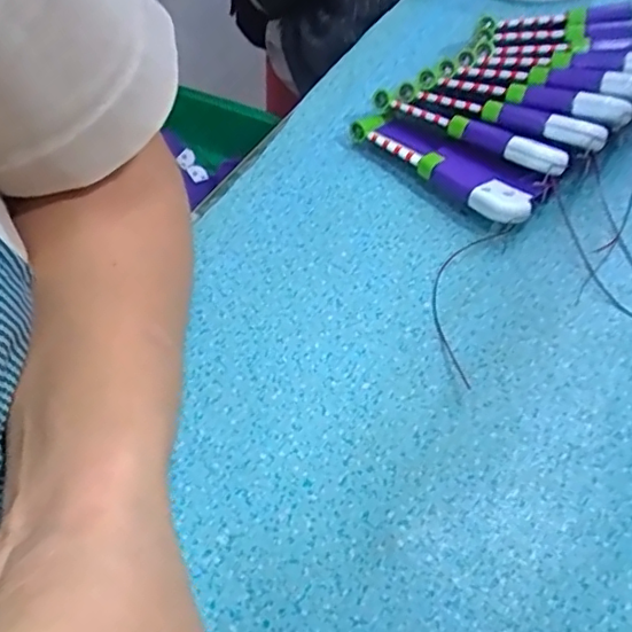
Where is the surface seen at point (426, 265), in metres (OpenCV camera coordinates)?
(0.056, -0.026, 0.334)

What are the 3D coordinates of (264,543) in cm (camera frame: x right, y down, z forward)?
(-2.0, 8.7, 25.0)

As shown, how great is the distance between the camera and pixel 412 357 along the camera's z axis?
0.983 ft

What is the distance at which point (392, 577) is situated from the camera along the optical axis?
23.8cm

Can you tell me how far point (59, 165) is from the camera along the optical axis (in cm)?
24.6

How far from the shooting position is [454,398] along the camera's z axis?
0.928 ft

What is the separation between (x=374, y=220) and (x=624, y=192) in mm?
137

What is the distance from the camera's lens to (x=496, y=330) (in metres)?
0.305

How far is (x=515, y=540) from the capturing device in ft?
0.797

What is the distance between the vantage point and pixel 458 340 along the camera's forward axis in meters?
0.303

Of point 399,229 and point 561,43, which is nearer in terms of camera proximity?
point 399,229

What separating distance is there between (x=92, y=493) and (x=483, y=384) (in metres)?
0.178

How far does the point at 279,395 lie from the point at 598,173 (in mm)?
205

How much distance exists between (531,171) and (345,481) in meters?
0.182

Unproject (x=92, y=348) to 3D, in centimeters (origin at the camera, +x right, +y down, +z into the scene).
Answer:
(-7.3, 1.0, 21.3)

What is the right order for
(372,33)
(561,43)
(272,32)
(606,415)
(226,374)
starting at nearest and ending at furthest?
(606,415), (226,374), (561,43), (372,33), (272,32)

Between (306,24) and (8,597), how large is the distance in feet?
2.533

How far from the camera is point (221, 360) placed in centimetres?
30.7

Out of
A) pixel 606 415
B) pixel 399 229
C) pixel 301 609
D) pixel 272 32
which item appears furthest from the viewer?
pixel 272 32

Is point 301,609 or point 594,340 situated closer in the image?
point 301,609

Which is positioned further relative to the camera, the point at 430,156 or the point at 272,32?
the point at 272,32

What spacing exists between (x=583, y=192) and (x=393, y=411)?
0.563 feet

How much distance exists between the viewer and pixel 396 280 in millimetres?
330
